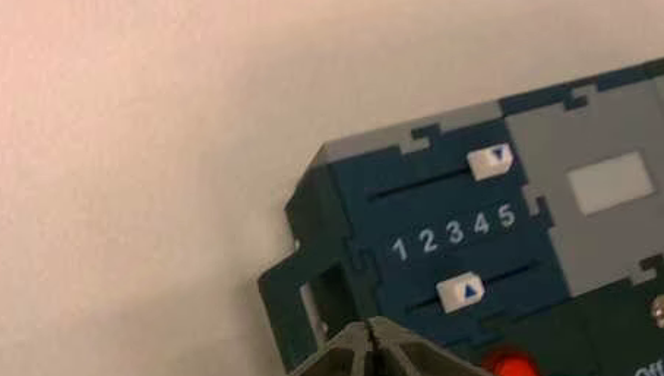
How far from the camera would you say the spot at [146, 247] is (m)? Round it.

Estimated at 0.36 metres.

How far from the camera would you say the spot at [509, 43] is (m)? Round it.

Estimated at 0.46 metres.

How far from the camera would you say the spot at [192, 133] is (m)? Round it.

Estimated at 0.38 metres.

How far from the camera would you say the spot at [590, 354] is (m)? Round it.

Estimated at 0.31 metres.

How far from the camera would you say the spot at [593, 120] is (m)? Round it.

Estimated at 0.35 metres.

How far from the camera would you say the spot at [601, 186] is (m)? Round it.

Estimated at 0.34 metres.

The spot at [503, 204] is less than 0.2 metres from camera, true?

nope

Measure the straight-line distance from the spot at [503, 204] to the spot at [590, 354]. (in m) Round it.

Just about 0.09 metres.

